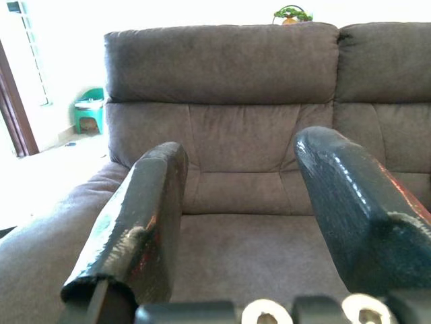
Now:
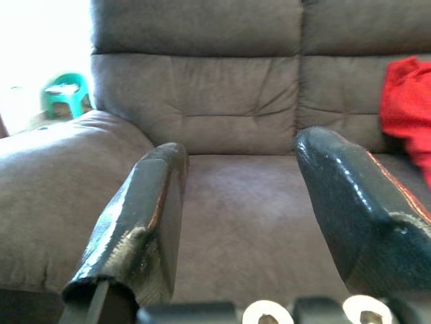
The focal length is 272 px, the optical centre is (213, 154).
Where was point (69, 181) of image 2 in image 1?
hidden
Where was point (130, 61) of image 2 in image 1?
[145, 111]
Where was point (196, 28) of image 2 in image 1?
[217, 76]
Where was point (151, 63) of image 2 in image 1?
[167, 114]
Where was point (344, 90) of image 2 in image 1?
[387, 144]
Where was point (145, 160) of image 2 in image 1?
on the gripper
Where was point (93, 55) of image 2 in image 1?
[108, 103]
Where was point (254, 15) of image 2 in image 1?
[282, 61]
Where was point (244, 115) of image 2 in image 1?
[268, 171]
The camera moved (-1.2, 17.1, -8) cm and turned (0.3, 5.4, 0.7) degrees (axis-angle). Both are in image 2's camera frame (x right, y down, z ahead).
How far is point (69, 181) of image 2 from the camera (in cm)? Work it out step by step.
In image 1: hidden, so can't triangulate
Depth ≈ 47.1 cm
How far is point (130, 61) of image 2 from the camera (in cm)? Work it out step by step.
In image 1: (145, 111)
Lens distortion: small
Corrected for the turn = (145, 111) rotated by (-0.3, -5.4, -0.7) degrees = (117, 112)
Shift in y = 112 − 61 = 51 px
Pixels from centre = 112 − 154 = -42 px
Depth = (focal length × move down − pixels from centre × move ahead) ÷ shift = (272 × 17.1 − (-42) × (-8)) ÷ 51 = (4651.2 − 336) ÷ 51 = 4315.2 ÷ 51 = 84.6 cm
